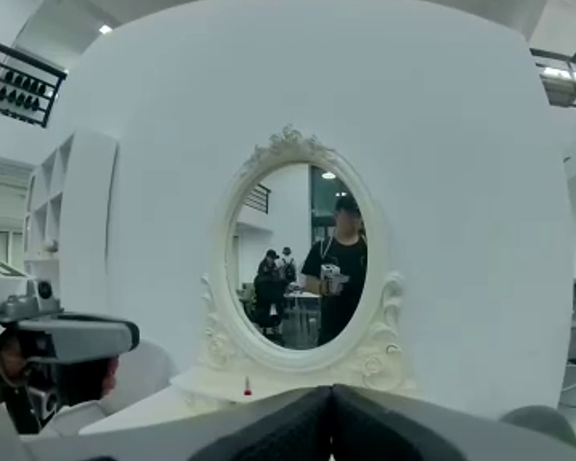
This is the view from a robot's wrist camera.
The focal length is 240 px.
Q: camera to the spot at pixel (193, 211) distance pls
Reply in plain English.
A: Looking through the camera, the spot at pixel (193, 211) is about 35.0 inches away.
Q: Distance of the spot at pixel (299, 191) from the lens? Reply in plain English.
A: The spot at pixel (299, 191) is at a depth of 29.1 inches.
Q: Depth estimate for the spot at pixel (321, 293), please. Reply in plain English.
A: The camera is separated from the spot at pixel (321, 293) by 26.5 inches.
